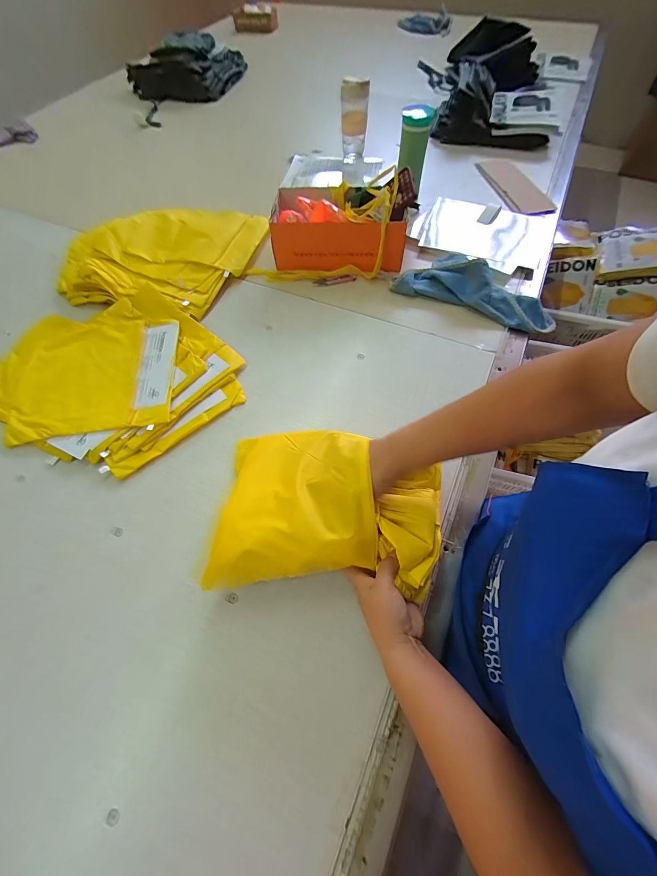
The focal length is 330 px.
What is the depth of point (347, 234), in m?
0.714
